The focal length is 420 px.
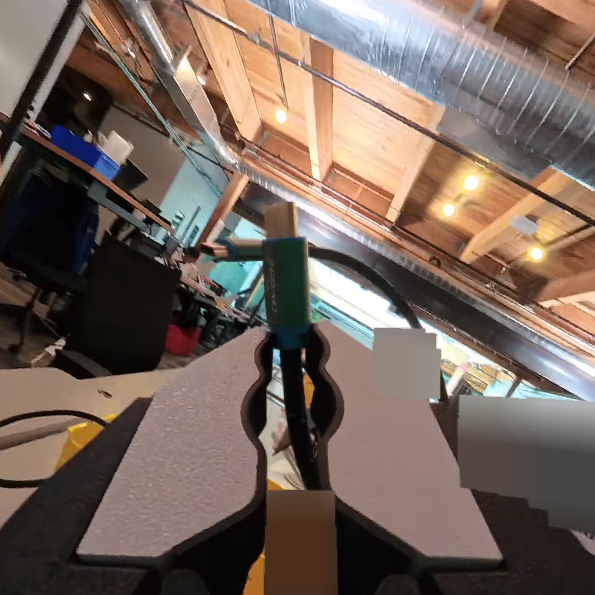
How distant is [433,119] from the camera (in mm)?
3755

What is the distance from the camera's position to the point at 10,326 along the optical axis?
2.895 meters

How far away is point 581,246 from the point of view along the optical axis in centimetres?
489.7

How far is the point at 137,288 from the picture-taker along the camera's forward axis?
1.594 metres

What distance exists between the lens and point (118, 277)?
1.502 meters

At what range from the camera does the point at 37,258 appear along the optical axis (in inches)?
113.11

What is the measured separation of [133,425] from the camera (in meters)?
0.083

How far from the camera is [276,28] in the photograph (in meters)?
4.386

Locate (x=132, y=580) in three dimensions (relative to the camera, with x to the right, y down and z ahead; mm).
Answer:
(-24, 41, 54)

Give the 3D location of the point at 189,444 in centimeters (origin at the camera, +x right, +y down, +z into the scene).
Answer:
(-2.2, 3.0, 7.9)

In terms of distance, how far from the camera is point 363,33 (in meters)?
2.542
